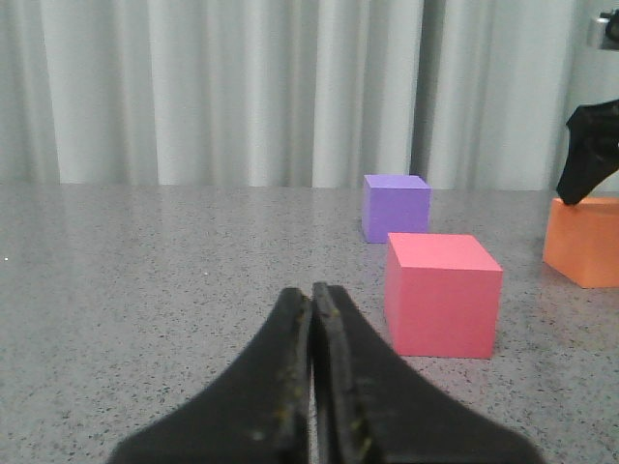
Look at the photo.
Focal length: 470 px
is the spot at (438, 78) closer than 30 cm to the camera
Yes or no?
no
Could you work out the distance between the spot at (73, 365) and the spot at (100, 16)? Reply in plain English.
About 54.1 cm, straight-line.
Which of the spot at (73, 365) and the spot at (486, 15) is at the front, depth-wise? Reply in plain English.
That's the spot at (73, 365).
Camera distance of the spot at (191, 305)? Reply in plain English.
Its depth is about 35.4 cm.
At what distance from the camera does the spot at (360, 144) appear? Reply in plain English.
It's about 71.9 cm away.
Say how far the spot at (486, 15) is from the spot at (360, 144). Reply in plain English.
Close to 24.4 cm.
What is the depth value of the spot at (100, 16)? Reply in plain English.
The camera is 65.9 cm from the spot at (100, 16).
